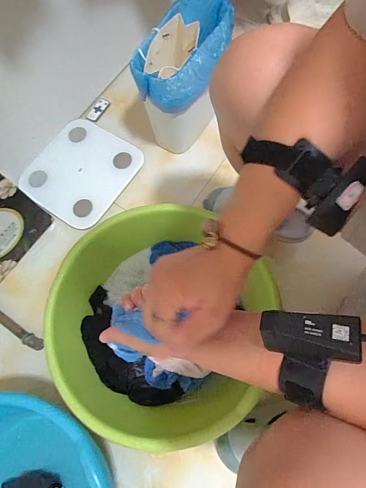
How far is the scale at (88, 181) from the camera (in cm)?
86.7
